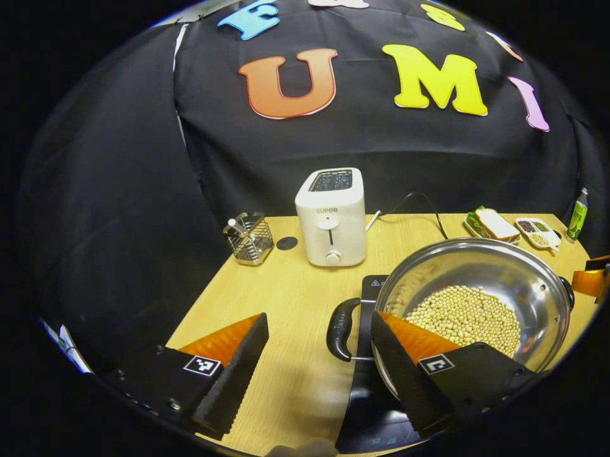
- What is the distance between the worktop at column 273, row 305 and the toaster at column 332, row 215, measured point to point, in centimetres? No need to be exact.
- 20 cm
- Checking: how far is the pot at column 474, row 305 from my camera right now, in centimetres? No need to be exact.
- 17 cm
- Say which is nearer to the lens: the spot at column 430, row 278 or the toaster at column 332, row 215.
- the spot at column 430, row 278
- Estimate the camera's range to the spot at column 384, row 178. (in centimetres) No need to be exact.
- 54 cm
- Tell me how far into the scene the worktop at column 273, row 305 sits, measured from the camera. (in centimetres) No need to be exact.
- 33 cm
